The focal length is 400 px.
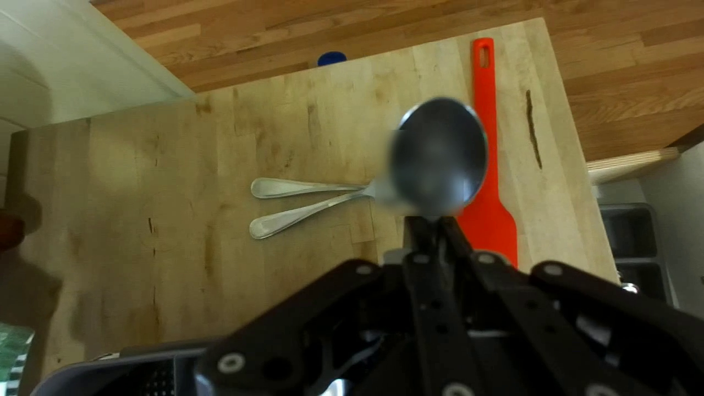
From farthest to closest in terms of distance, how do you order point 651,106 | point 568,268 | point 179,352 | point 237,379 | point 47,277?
point 651,106
point 47,277
point 179,352
point 568,268
point 237,379

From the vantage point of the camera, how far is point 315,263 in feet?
1.33

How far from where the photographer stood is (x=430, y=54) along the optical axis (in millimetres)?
432

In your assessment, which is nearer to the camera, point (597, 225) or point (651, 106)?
point (597, 225)

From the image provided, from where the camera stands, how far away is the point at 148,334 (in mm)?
419

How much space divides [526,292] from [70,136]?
1.843ft

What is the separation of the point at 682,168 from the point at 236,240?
0.50 metres

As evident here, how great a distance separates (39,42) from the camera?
2.112 feet

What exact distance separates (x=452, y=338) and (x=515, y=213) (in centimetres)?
32.1

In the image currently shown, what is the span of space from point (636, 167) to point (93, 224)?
0.63 metres

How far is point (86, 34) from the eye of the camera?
0.74 meters

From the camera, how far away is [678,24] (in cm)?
129.2

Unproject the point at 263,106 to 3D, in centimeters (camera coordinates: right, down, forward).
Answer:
(-10.3, -10.5, 45.5)

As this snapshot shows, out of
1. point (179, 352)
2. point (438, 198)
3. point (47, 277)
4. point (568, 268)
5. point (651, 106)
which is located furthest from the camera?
point (651, 106)

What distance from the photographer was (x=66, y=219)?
1.535 feet

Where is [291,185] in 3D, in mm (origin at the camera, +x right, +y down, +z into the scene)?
(-66, -15, 423)

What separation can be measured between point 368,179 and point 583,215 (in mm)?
202

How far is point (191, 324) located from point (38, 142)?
0.31 metres

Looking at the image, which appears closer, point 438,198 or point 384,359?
point 384,359

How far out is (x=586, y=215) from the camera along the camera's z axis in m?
0.37

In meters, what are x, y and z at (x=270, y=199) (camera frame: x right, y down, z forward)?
(-0.089, 0.000, 0.428)

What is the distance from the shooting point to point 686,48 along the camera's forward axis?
1.27 meters

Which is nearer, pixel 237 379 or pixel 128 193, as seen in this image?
pixel 237 379
